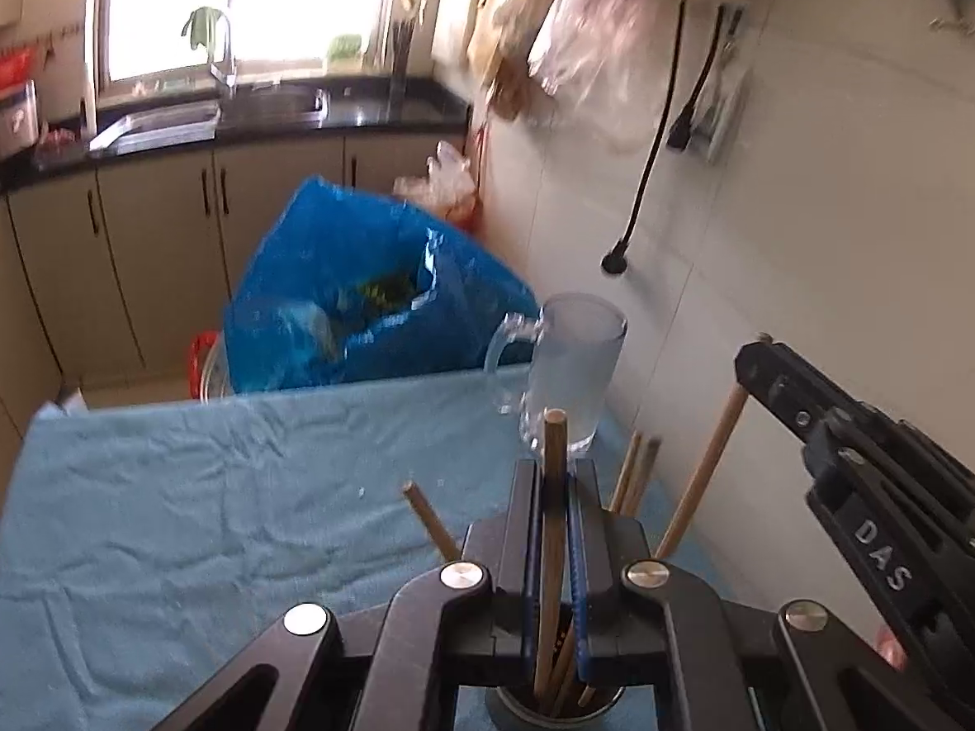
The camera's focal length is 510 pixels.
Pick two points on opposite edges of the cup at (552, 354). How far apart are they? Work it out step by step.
Actual size ≈ 16.5 cm
Endpoints: (525, 443), (572, 292)
Size in pixels = √((572 - 525)² + (443 - 292)²) = 158 px
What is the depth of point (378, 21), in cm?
147.3
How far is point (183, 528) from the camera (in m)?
0.339
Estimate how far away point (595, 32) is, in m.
0.537
